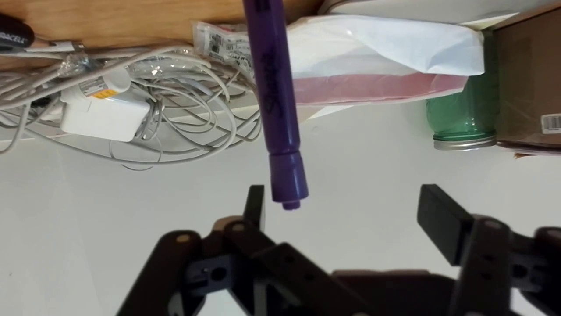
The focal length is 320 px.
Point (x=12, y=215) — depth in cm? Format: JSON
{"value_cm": 38.7}
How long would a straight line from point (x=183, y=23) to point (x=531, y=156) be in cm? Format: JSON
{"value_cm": 59.8}
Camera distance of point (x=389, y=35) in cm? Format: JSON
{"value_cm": 25.7}
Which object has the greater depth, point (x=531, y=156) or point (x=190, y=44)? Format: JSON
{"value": "point (x=531, y=156)"}
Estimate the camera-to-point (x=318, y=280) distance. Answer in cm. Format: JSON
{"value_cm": 8.3}
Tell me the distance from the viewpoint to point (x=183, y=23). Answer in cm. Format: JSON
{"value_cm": 23.6}
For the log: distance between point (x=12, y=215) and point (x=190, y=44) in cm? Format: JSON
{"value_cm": 31.6}
